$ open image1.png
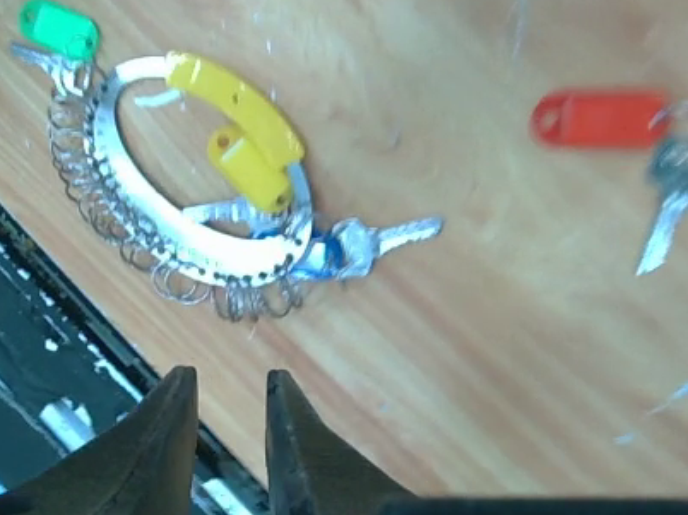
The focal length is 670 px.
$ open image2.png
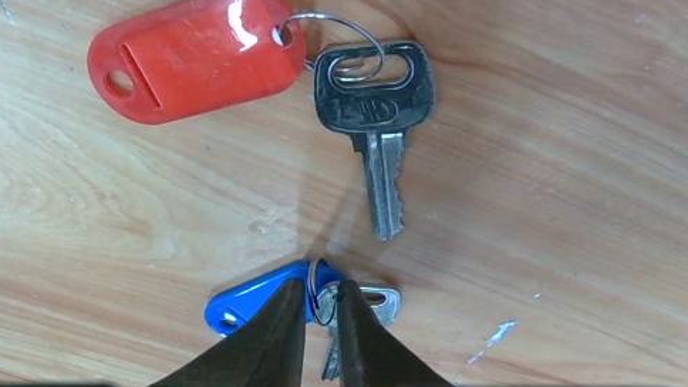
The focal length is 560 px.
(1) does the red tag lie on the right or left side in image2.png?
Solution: Left
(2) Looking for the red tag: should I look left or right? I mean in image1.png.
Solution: Right
